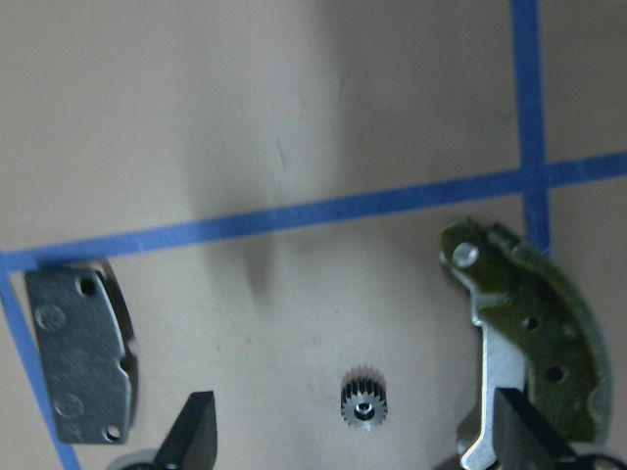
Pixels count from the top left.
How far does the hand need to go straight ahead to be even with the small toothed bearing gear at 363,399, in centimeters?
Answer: About 4.8 cm
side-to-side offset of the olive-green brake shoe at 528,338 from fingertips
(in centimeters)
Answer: Right: 7.5 cm
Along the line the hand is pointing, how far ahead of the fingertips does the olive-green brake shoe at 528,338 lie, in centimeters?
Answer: About 2.8 cm
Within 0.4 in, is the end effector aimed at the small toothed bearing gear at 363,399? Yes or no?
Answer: No
